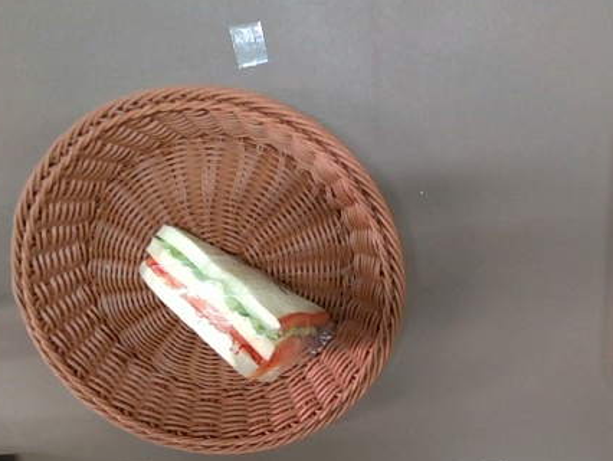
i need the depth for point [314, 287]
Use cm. Approximately 46.6 centimetres.
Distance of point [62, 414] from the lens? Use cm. The depth is 52.9 centimetres.
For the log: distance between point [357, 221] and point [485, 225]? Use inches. My estimate is 4.6 inches.
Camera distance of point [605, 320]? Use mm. Roughly 472 millimetres.
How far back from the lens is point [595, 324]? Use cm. Point [595, 324] sits about 47.4 centimetres away.
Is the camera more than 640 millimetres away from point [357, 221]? no
